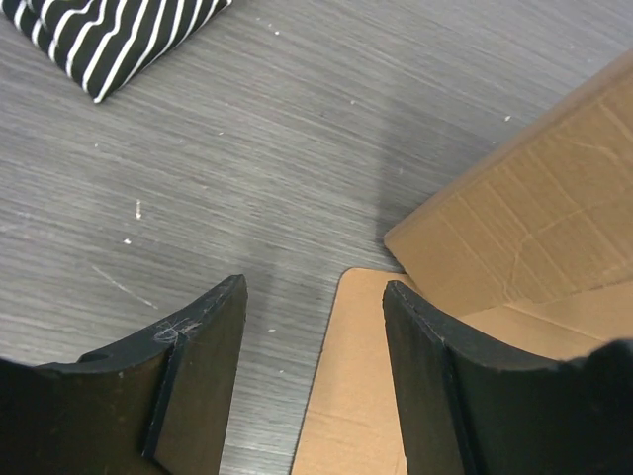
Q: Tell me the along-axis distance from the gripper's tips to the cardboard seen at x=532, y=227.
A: Roughly 22 mm.
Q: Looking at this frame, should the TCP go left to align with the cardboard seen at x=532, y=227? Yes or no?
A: No.
